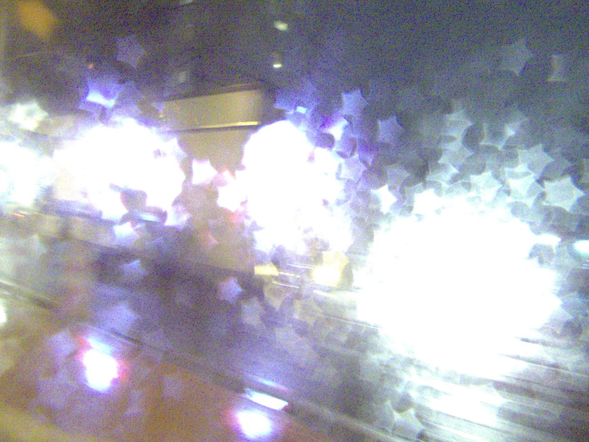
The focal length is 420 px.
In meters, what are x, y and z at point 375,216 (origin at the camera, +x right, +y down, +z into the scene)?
(2.93, -0.14, 15.50)

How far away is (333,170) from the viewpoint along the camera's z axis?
1277cm

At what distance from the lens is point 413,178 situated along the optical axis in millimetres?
17944

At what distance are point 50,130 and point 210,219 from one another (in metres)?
8.84

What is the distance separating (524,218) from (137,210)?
73873 millimetres

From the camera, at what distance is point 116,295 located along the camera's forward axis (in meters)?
6.88

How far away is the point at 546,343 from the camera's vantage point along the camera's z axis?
791cm

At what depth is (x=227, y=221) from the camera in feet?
32.5

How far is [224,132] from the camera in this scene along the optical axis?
1019 cm

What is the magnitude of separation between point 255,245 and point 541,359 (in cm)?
617

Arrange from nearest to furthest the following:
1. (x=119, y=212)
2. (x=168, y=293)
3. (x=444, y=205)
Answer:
(x=168, y=293), (x=119, y=212), (x=444, y=205)

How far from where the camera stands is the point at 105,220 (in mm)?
10534

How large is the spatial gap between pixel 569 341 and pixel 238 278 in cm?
683

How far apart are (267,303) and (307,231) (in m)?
4.22

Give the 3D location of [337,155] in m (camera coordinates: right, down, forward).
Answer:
(1.27, -1.84, 12.65)

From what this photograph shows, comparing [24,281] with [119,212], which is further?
[119,212]

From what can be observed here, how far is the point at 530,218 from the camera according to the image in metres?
71.1

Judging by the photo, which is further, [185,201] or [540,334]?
[185,201]

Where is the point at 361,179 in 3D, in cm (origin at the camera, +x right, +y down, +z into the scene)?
(222, -133, 1431)

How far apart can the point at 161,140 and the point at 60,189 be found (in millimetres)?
5523

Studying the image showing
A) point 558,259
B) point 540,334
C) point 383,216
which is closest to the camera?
point 540,334

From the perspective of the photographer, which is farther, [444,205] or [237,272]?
[444,205]

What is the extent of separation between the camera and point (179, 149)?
436 inches
